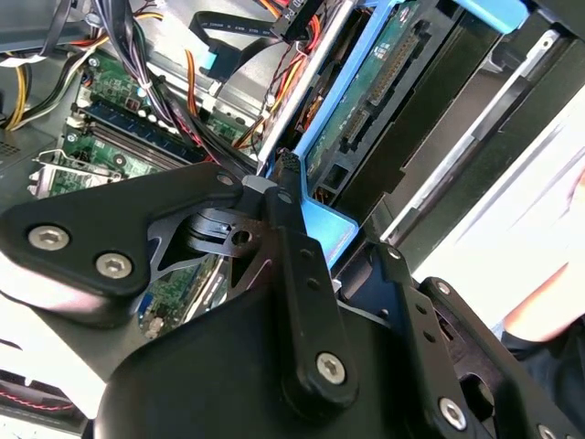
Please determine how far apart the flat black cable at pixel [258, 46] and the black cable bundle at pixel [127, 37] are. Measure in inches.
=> Estimated: 3.5 inches.
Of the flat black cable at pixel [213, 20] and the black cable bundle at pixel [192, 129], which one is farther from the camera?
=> I think the black cable bundle.
